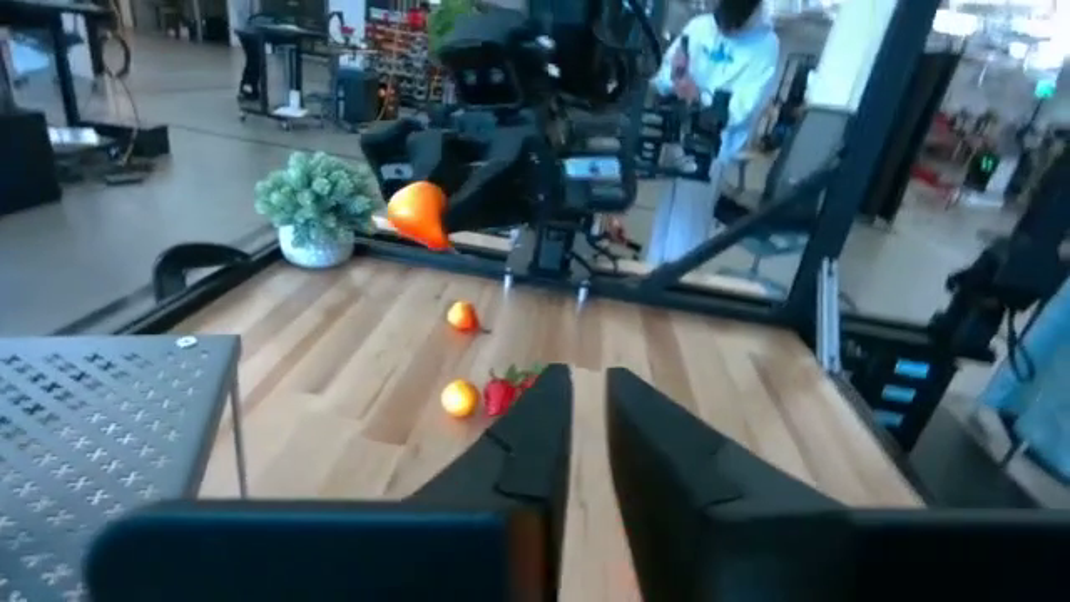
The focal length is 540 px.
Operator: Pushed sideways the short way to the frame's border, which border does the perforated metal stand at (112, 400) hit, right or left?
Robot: left
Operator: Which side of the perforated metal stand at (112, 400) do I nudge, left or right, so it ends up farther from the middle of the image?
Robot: right
